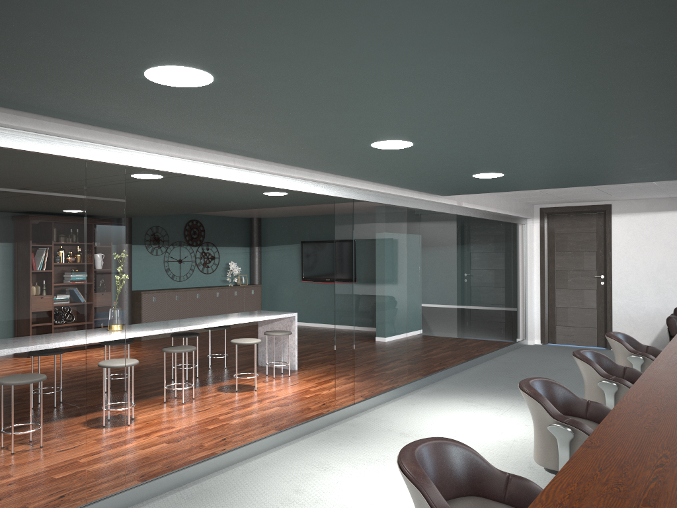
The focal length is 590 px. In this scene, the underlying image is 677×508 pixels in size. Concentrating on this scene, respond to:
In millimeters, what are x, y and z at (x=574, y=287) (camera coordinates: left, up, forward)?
(-3611, -510, 8958)

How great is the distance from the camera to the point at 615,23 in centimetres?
168

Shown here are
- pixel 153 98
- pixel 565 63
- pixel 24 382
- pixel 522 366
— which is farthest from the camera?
pixel 522 366

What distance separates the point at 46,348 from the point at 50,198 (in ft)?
2.41

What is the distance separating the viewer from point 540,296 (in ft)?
30.2

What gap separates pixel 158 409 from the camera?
5302 millimetres

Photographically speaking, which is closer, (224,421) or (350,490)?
(350,490)

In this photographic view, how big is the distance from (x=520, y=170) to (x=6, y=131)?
3.46 m

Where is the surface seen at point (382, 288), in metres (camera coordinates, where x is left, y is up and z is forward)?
(-0.41, -0.32, 5.53)

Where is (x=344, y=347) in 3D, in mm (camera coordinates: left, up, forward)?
(-54, -801, 5018)

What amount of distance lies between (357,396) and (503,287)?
392 centimetres

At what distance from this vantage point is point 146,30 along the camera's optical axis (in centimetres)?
172

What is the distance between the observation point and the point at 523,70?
2097 millimetres

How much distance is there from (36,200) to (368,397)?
341cm

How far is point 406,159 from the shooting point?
13.0ft

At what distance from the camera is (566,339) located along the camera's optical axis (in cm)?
902

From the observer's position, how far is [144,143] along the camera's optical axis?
3230mm

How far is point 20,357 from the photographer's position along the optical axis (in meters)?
2.76

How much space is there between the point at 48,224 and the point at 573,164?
3.43 m

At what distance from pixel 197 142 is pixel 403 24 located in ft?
6.46

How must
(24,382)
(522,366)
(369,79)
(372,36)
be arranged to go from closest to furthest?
1. (372,36)
2. (369,79)
3. (24,382)
4. (522,366)

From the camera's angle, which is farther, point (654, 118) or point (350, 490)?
point (350, 490)

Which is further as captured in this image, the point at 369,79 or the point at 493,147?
the point at 493,147
